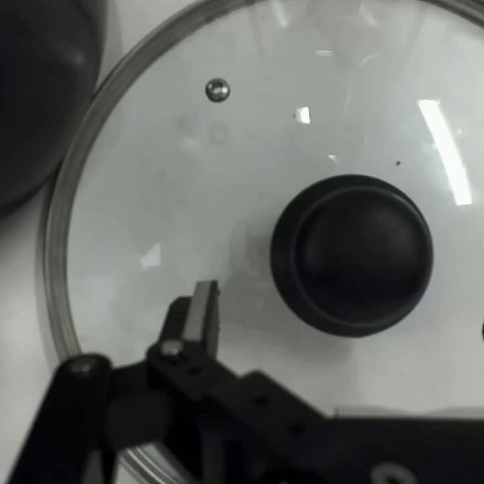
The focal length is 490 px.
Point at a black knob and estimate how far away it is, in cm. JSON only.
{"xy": [351, 237], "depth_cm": 16.0}
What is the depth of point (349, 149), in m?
0.214
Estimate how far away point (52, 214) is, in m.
0.208
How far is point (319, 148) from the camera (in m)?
0.215
